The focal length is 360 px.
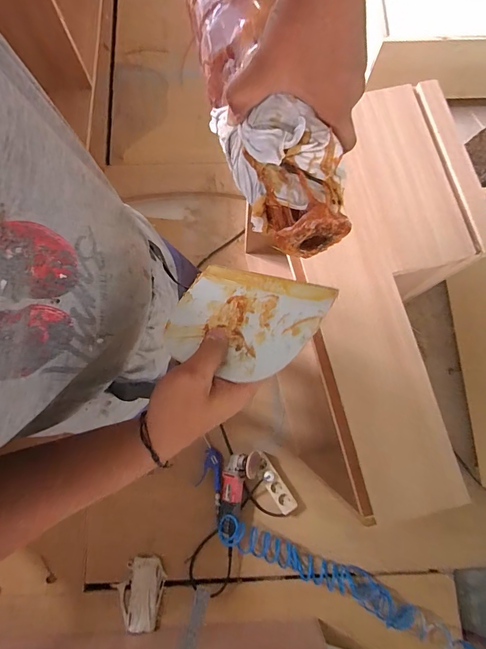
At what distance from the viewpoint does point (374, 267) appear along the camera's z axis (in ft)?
2.23

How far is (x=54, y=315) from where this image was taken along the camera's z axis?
271mm

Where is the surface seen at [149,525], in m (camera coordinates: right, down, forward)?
(-0.306, 0.659, 1.192)

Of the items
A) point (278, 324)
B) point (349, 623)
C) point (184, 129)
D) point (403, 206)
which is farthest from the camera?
point (184, 129)

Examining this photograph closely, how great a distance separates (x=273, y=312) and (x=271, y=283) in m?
0.04

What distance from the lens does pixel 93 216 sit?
28.3 centimetres

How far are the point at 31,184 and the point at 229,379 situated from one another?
18.9 centimetres

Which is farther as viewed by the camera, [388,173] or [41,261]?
[388,173]

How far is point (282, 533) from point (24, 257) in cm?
123.6

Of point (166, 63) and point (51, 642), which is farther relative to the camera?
point (166, 63)

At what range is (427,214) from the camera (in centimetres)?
70.0

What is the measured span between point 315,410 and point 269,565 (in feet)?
1.64

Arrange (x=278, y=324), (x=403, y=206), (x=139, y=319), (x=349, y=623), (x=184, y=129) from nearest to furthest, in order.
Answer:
(x=278, y=324)
(x=139, y=319)
(x=403, y=206)
(x=349, y=623)
(x=184, y=129)

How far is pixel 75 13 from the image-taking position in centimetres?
167.1

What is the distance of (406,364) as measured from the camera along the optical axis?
631 millimetres

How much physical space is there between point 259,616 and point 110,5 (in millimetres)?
2530

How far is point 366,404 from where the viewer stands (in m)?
0.67

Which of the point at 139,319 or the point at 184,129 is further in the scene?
the point at 184,129

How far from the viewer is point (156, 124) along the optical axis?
1530 millimetres

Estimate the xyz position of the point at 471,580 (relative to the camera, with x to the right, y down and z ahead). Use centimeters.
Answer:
(79.9, 89.4, 127.3)

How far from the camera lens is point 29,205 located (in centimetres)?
22.3

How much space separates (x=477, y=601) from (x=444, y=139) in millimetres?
1438

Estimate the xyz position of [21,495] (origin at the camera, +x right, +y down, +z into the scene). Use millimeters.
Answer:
(-195, 150, 319)
